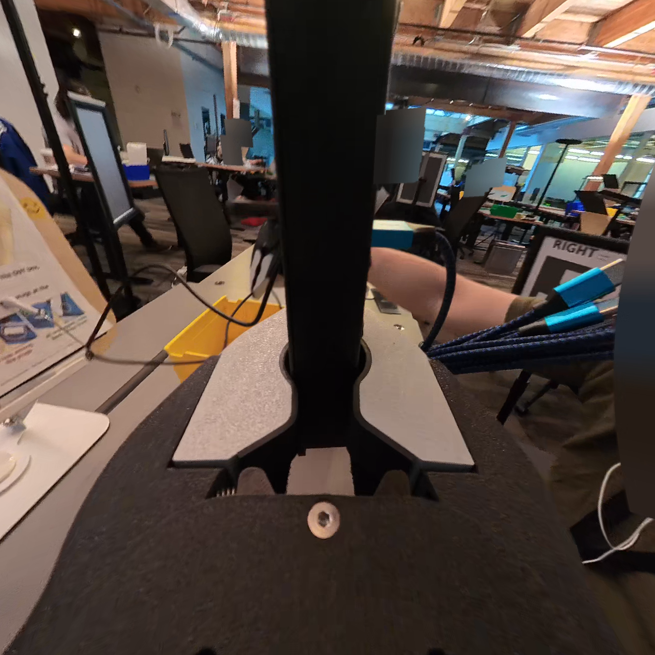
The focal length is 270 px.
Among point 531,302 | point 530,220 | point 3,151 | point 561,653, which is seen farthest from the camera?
point 530,220

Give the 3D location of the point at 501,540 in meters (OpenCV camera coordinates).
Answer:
(0.032, 0.039, 0.050)

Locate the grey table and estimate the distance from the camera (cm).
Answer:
(148, 319), 68.3 cm

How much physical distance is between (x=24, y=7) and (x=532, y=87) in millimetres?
7591

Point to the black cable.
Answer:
(198, 301)

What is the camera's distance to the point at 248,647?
37mm

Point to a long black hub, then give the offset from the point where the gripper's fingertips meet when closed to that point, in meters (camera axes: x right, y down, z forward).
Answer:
(326, 177), offset (0.001, -0.021, -0.090)

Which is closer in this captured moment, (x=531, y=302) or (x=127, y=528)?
(x=127, y=528)

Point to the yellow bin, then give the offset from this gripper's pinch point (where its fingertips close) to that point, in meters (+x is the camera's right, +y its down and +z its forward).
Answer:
[212,329], offset (-0.238, 0.013, 0.427)

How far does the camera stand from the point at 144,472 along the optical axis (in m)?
0.06

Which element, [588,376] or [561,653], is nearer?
[561,653]

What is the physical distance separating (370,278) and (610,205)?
2.78 meters

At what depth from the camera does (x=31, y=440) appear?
38.1 centimetres

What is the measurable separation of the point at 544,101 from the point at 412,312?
700.6 cm

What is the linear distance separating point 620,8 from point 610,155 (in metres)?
1.97

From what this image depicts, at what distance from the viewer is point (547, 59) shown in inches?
166.73

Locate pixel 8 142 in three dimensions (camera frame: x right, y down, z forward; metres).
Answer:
(-2.418, -1.403, 2.080)

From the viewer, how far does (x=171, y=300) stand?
2.555 feet

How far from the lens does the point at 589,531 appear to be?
315 millimetres

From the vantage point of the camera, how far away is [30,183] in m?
2.22

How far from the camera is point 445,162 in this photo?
1.72 meters
